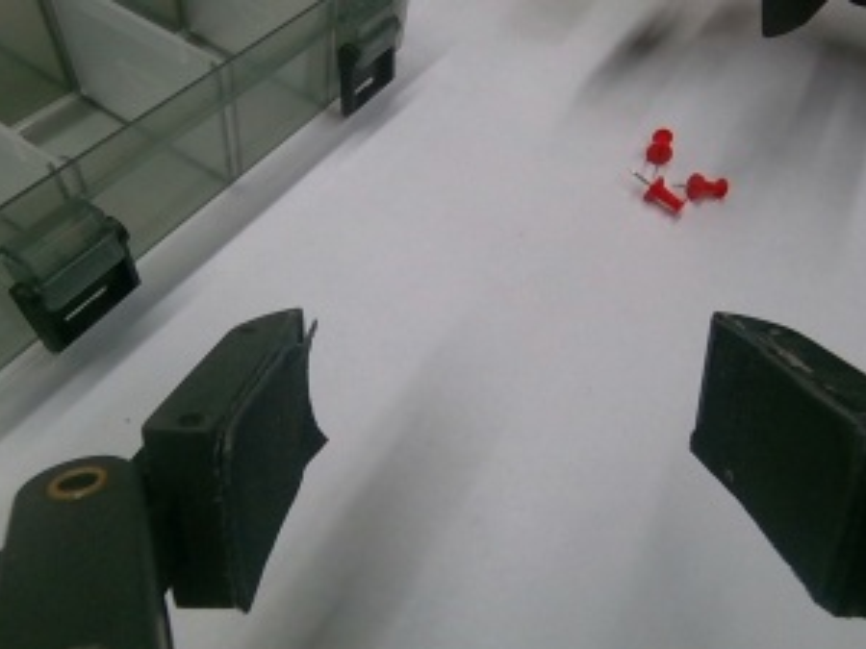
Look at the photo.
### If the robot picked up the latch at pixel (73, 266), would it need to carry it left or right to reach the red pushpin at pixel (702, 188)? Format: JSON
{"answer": "right"}

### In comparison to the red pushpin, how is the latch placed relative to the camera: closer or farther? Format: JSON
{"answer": "closer"}

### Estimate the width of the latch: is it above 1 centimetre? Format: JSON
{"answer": true}

